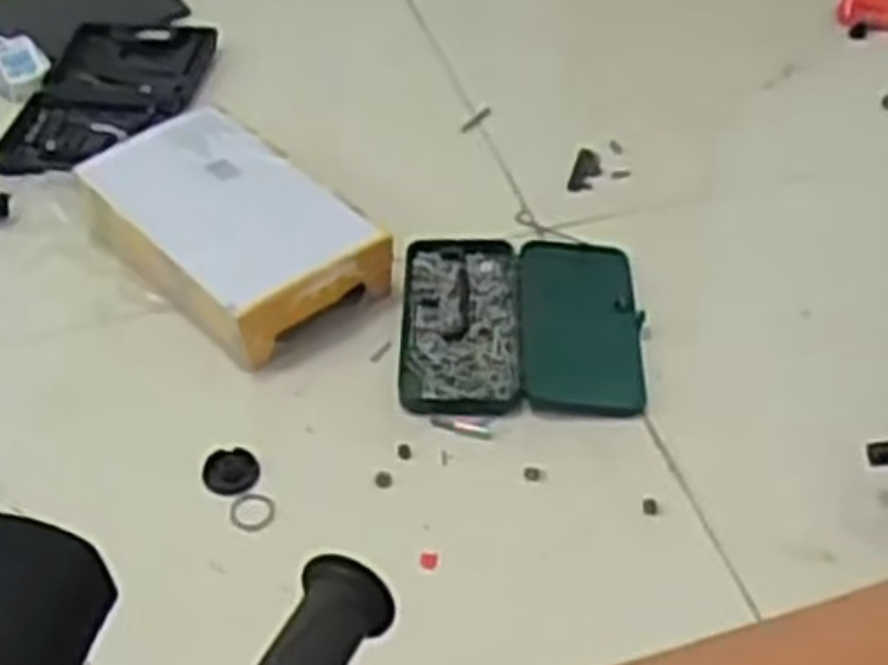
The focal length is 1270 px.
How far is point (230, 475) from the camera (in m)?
1.240
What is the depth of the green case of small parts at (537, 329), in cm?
133.9
